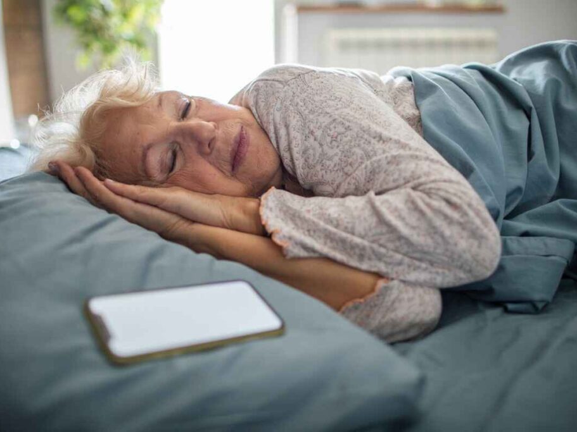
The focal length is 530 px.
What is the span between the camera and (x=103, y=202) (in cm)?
97

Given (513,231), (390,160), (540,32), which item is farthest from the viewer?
(540,32)

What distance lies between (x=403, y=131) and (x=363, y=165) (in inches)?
3.9

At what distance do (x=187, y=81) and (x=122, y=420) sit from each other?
3.78 metres

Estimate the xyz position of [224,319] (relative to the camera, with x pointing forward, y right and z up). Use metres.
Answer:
(0.61, -0.07, -0.12)

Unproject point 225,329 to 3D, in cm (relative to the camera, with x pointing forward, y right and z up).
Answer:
(59, -7, -13)

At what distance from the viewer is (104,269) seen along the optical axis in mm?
698

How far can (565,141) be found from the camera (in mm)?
1183

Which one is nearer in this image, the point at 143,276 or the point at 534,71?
the point at 143,276

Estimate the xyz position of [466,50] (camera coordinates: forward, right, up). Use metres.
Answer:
(3.57, 1.18, 1.11)

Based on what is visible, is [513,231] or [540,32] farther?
[540,32]

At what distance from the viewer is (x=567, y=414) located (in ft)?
2.05

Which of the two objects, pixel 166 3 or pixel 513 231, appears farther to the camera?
pixel 166 3

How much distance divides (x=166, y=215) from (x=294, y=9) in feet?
9.66

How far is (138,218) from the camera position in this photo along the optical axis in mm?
953

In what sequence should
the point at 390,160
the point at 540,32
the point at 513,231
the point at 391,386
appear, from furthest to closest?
the point at 540,32 → the point at 513,231 → the point at 390,160 → the point at 391,386

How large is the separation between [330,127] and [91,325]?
53 centimetres

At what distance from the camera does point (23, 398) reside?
51 cm

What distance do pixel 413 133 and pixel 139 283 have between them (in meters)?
0.53

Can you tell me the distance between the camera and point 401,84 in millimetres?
1212

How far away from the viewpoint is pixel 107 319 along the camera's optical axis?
1.94 ft

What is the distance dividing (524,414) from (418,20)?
340 centimetres

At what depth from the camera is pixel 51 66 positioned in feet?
13.0
